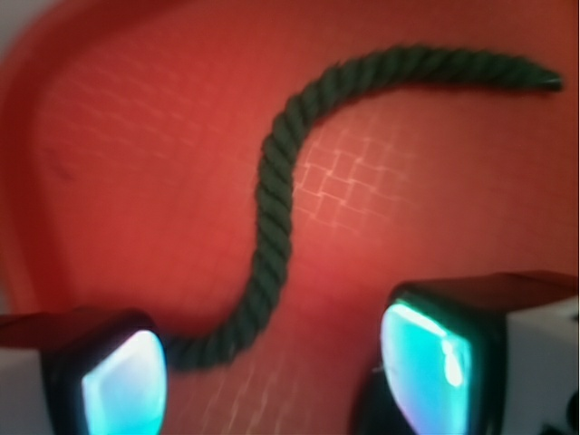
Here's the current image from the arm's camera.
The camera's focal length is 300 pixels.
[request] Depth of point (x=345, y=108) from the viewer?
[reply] 11 cm
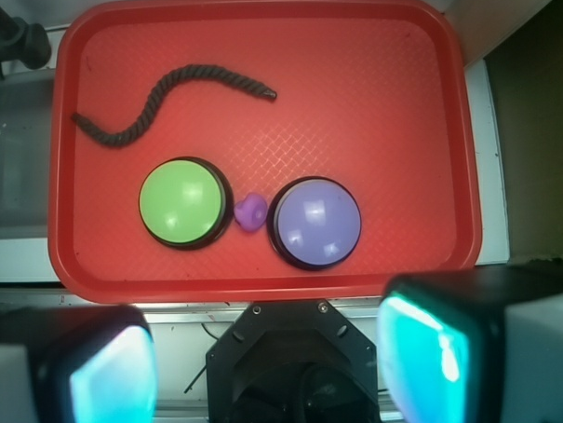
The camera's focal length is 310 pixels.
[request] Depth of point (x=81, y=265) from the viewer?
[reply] 28 cm
